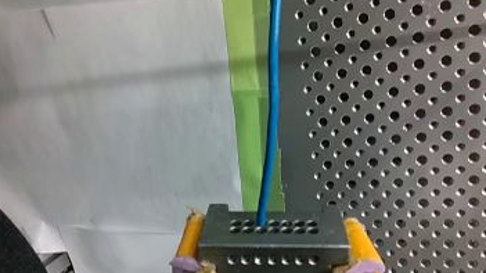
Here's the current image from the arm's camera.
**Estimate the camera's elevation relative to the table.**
0.359 meters.

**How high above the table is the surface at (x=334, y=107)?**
0.000 meters.

